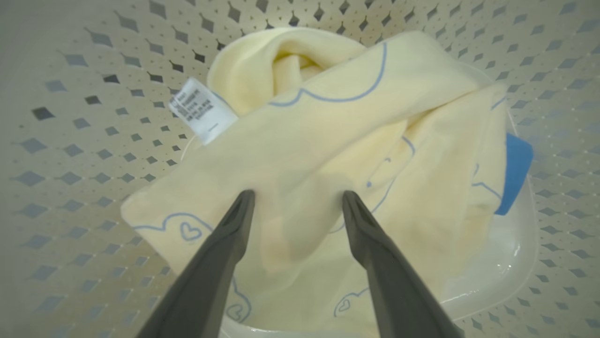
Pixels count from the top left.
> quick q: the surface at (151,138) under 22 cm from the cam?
Yes.
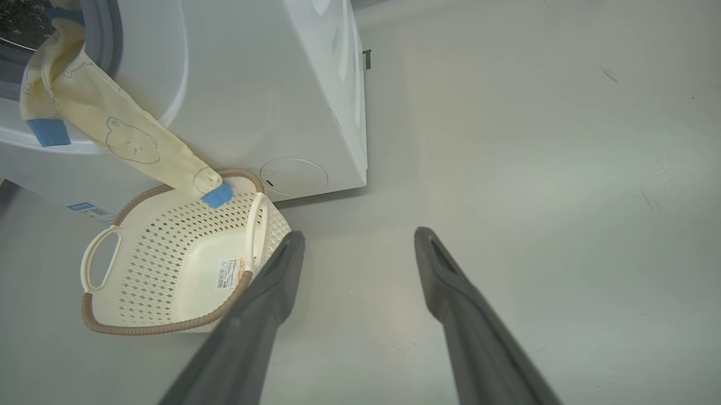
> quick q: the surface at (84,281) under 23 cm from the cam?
No.
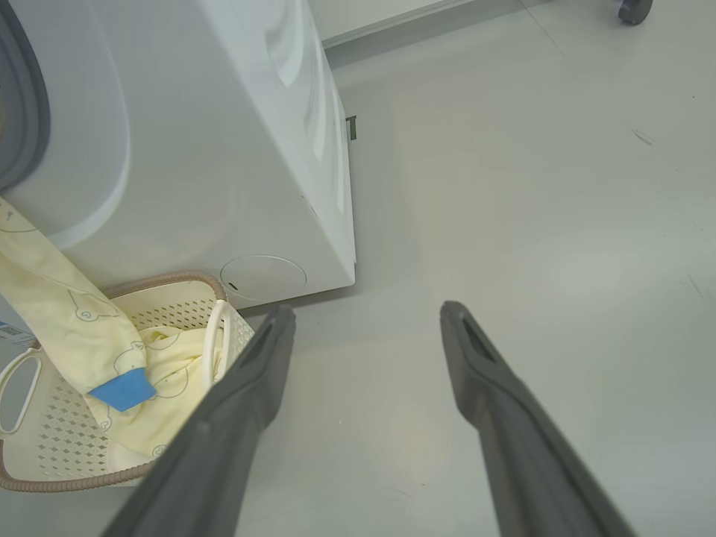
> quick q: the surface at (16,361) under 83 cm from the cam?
Yes.
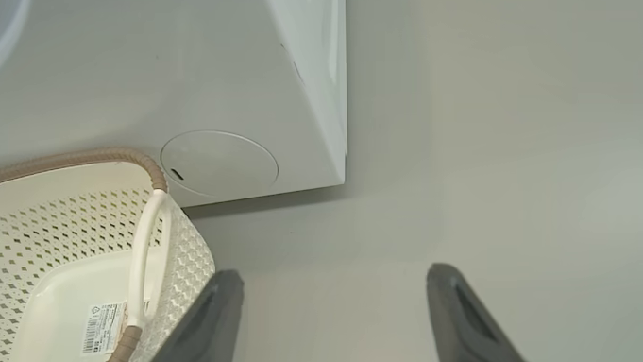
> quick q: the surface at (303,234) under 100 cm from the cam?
Yes.
